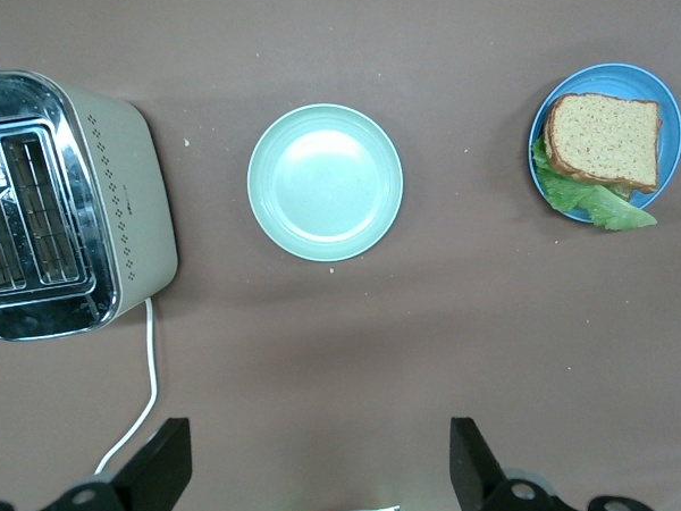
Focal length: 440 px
(1) What's the depth to the surface at <489, 361> in inches?
Solution: 25.0 inches
(2) What's the depth to the surface at <320, 495> in inches?
Solution: 26.7 inches
(3) What's the depth to the surface at <289, 219> in inches?
Solution: 23.2 inches
(4) What's the depth to the surface at <666, 68> in inches?
Solution: 22.0 inches
(5) What's the depth to the surface at <396, 379> in inches?
Solution: 25.2 inches
(6) What's the depth to the surface at <44, 222> in inches?
Solution: 16.8 inches
(7) please estimate depth for the surface at <511, 45>
Give it in inches.
Solution: 21.8 inches
